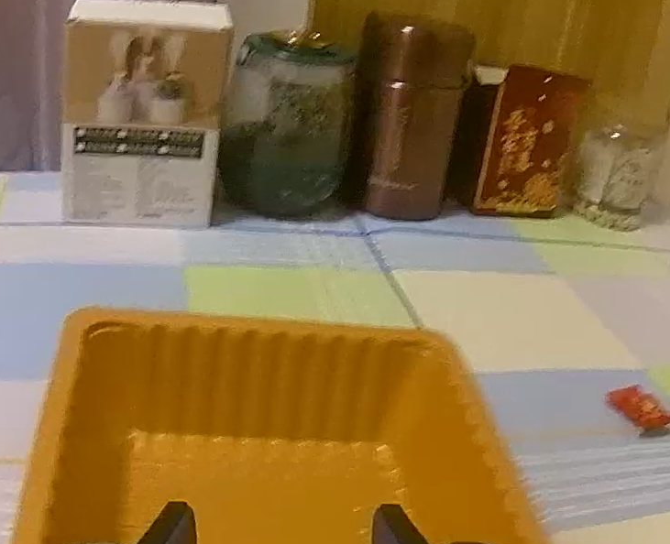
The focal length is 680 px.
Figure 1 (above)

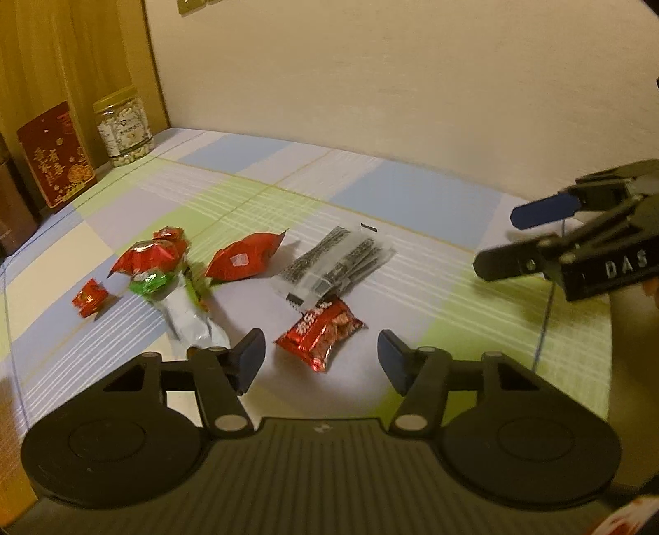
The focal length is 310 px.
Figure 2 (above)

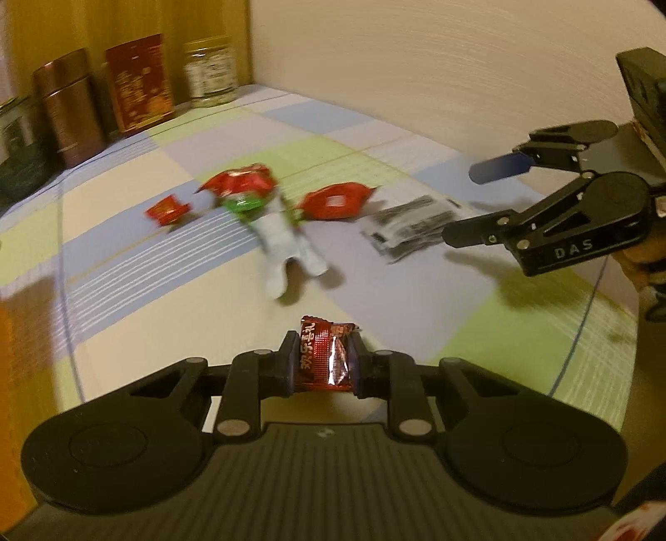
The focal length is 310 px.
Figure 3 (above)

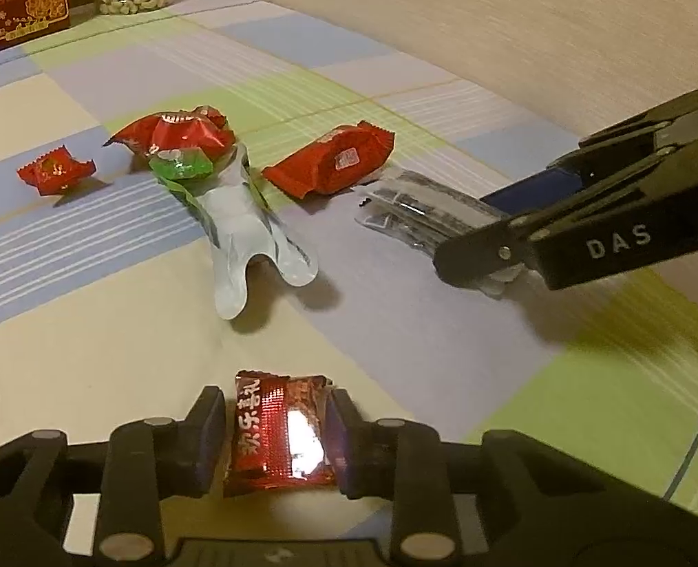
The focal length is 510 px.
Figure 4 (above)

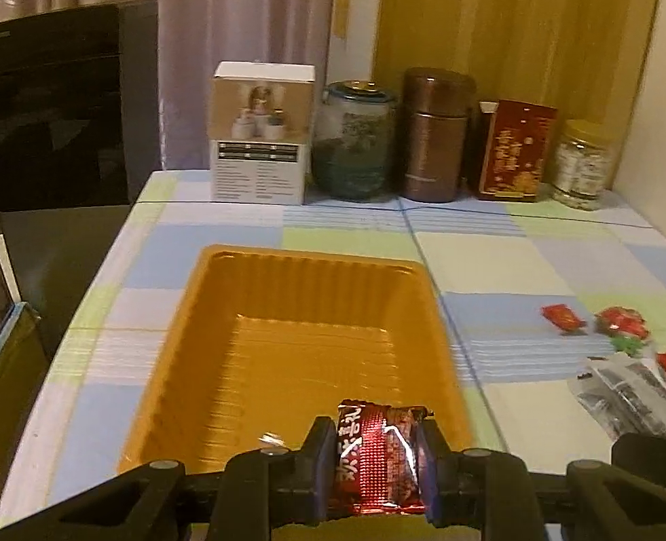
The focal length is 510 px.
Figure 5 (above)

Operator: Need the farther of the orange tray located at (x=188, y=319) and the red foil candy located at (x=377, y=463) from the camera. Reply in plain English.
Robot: The farther one is the orange tray.
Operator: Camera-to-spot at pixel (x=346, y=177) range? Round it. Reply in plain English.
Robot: Depth: 0.73 m.
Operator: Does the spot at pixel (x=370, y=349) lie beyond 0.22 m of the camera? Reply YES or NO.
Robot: YES
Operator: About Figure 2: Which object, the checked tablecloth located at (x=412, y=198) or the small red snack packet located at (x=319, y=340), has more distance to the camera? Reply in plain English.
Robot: The more distant is the checked tablecloth.
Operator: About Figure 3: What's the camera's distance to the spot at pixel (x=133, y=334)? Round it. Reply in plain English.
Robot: The spot at pixel (x=133, y=334) sits about 0.18 m away.
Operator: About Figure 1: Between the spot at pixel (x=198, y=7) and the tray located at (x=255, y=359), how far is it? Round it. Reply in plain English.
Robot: Roughly 0.35 m in a straight line.
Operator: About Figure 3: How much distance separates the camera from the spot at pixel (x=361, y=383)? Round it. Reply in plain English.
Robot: It's about 0.10 m away.
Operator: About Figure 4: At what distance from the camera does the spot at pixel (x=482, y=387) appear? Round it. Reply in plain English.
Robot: Maybe 0.19 m.
